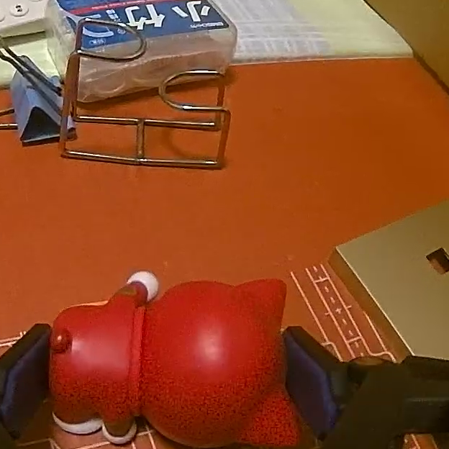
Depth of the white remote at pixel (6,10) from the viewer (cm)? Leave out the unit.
25.9

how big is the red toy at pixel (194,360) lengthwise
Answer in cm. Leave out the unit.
5.9

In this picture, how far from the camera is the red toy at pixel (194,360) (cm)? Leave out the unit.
12.2

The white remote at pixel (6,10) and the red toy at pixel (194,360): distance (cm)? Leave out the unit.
21.5

